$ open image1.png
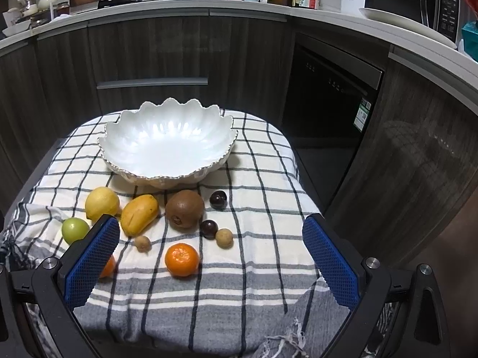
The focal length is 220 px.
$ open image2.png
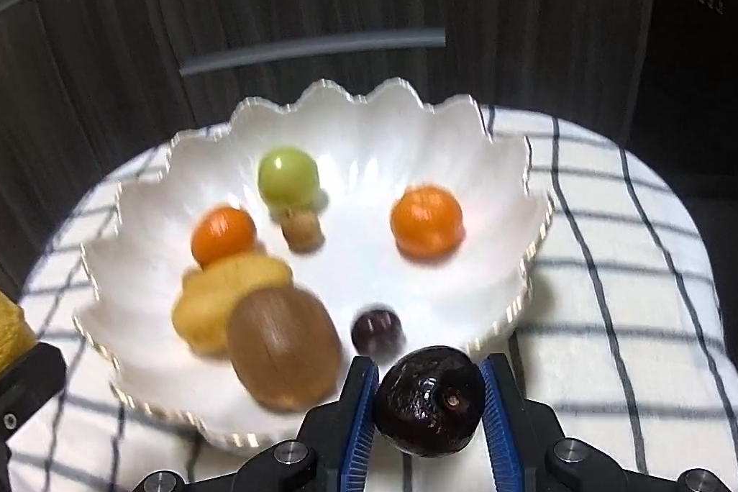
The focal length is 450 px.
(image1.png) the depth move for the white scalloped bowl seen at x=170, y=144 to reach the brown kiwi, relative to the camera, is closer
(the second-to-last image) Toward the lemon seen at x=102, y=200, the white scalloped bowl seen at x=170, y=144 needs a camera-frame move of 76 mm left, 94 mm down and 197 mm back.
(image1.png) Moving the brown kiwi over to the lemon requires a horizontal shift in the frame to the left.
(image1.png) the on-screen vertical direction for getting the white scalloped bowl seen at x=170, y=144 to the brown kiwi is down
